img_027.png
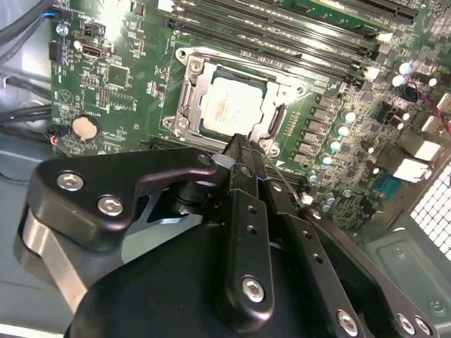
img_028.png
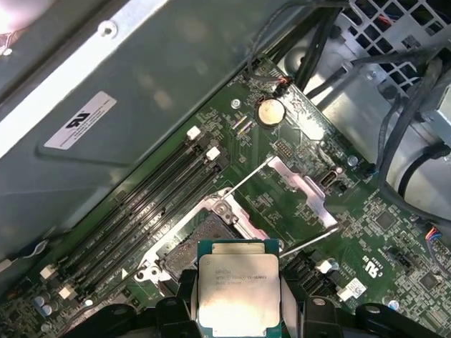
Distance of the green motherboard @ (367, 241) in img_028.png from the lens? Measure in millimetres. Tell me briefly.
The depth is 220 mm.
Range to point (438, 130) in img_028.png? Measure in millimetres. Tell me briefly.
Point (438, 130) in img_028.png sits about 150 mm away.
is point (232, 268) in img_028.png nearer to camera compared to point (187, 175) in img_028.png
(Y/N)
Y
